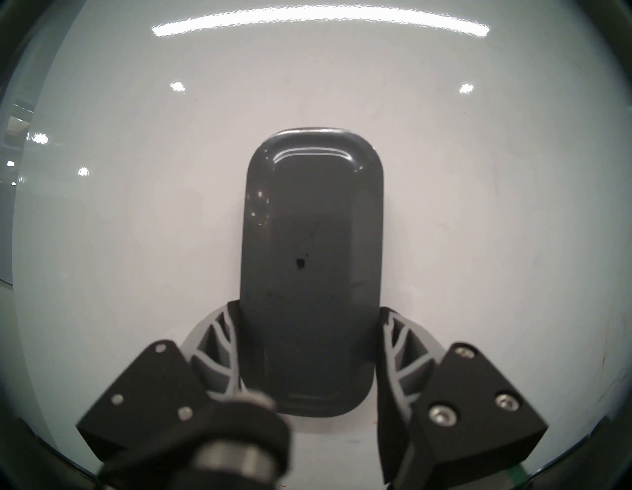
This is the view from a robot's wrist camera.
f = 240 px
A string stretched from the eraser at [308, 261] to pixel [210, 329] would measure five centimetres.
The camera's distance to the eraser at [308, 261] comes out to ten centimetres.
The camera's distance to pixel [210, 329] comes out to nine centimetres.
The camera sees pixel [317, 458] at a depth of twelve centimetres.
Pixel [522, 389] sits eleven centimetres from the camera.
